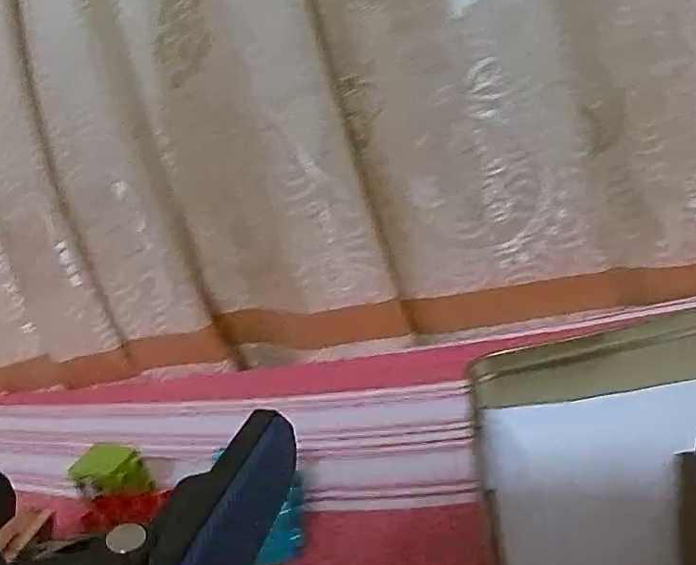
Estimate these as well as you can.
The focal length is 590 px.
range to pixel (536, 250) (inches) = 15.7
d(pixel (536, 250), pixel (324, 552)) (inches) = 10.0
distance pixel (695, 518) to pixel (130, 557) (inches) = 7.3
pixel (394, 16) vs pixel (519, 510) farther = pixel (394, 16)
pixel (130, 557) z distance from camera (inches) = 2.9
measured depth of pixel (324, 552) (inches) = 9.9
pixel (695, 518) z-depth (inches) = 6.7
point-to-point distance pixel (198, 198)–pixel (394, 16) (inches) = 8.2
